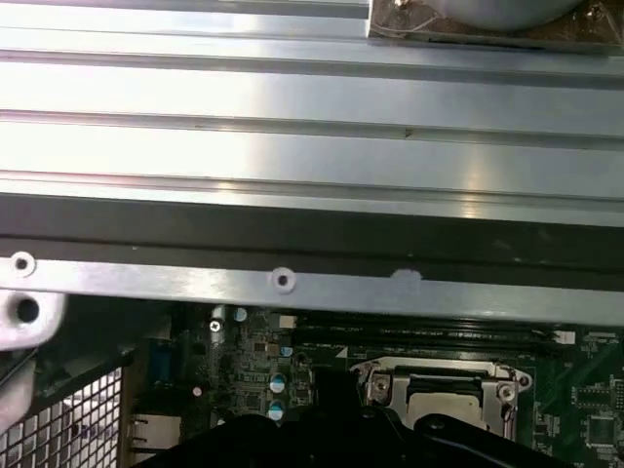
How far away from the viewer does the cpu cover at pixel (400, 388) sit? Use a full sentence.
The z-distance from the camera to the cpu cover at pixel (400, 388) is 8.3 inches.

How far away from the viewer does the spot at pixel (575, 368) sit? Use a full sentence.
The z-distance from the camera to the spot at pixel (575, 368) is 8.5 inches.

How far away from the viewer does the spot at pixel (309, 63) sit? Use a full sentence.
The z-distance from the camera to the spot at pixel (309, 63) is 9.8 inches.

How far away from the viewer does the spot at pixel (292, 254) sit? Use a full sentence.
The z-distance from the camera to the spot at pixel (292, 254) is 2.8 inches.

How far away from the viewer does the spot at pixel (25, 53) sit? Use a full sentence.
The z-distance from the camera to the spot at pixel (25, 53) is 9.7 inches.

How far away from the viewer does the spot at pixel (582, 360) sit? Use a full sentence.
The z-distance from the camera to the spot at pixel (582, 360) is 8.5 inches.

